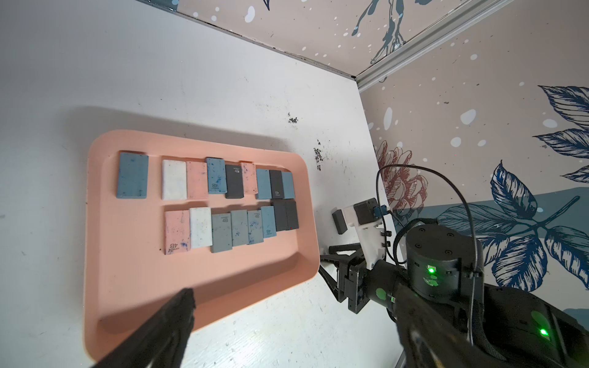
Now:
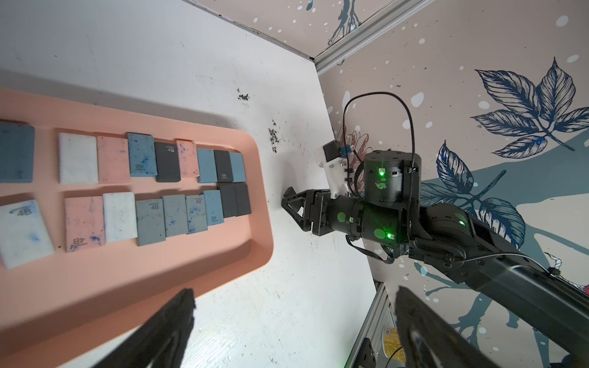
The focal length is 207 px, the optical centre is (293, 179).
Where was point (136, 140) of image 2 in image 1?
[212, 163]
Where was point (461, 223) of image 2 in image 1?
moved
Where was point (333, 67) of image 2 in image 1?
[375, 84]
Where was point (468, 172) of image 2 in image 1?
[530, 196]
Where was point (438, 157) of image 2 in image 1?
[493, 178]
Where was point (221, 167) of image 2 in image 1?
[274, 185]
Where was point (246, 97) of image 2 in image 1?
[295, 120]
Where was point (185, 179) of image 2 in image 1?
[246, 196]
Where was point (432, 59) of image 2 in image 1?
[485, 75]
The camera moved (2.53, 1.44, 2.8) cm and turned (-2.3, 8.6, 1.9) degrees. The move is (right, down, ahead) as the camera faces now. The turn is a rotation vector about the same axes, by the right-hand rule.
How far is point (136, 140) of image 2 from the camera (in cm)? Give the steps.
Match in image 1: (212, 163)
Lens distortion: small
Corrected for the turn = (212, 163) rotated by (2.3, -8.6, -1.9) degrees = (173, 157)
Shift in x = 173 - 136 = 37 px
Pixels from centre = 173 - 293 = -120 px
Depth = (focal length * move right - pixels from centre * move ahead) / shift = (207 * 2.53 - (-120) * 2.8) / 37 = (523.71 - (-336)) / 37 = 859.71 / 37 = 23.2 cm
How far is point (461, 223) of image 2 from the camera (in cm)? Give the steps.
Match in image 1: it moved, so can't triangulate
Depth ≈ 25.0 cm
